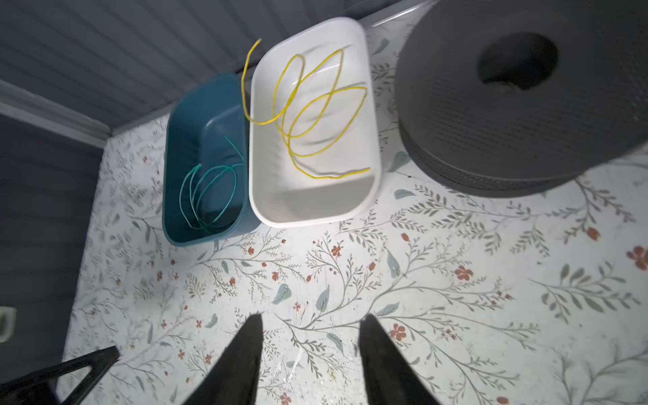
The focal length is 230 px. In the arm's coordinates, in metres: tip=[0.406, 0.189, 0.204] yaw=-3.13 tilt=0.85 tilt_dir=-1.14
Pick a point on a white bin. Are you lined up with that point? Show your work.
White bin: pixel (316, 206)
Where the gripper would land if lowered straight down: (379, 290)
Gap right in the image ≈ -0.077 m
Gap up in the image ≈ 0.101 m
Image right, in the arm's axes = (cos(yaw), sin(yaw)) = (cos(-3.13), sin(-3.13)) = (-1.000, -0.012)
Image up, in the arm's axes = (-sin(yaw), cos(yaw)) = (0.012, -1.000)
Move = gap right · image right + gap up · image up = -0.077 · (-1.000, -0.012) + 0.101 · (0.012, -1.000) = (0.078, -0.100) m
New position = tip + move = (0.406, 0.189) + (0.078, -0.100) = (0.484, 0.089) m
Distance to move = √(0.078² + (-0.100)²) = 0.127 m
Lined up (within 0.02 m)? 0.127 ≥ 0.02, so no
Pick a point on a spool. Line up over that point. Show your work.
Spool: pixel (491, 134)
Where the gripper would land if lowered straight down: (379, 290)
Gap right in the image ≈ 0.113 m
Gap up in the image ≈ 0.124 m
Image right, in the arm's axes = (cos(yaw), sin(yaw)) = (cos(-3.13), sin(-3.13)) = (-1.000, -0.012)
Image up, in the arm's axes = (-sin(yaw), cos(yaw)) = (0.012, -1.000)
Move = gap right · image right + gap up · image up = 0.113 · (-1.000, -0.012) + 0.124 · (0.012, -1.000) = (-0.112, -0.125) m
New position = tip + move = (0.406, 0.189) + (-0.112, -0.125) = (0.294, 0.064) m
Distance to move = √((-0.112)² + (-0.125)²) = 0.168 m
Already lined up (within 0.02 m)? 0.168 ≥ 0.02, so no
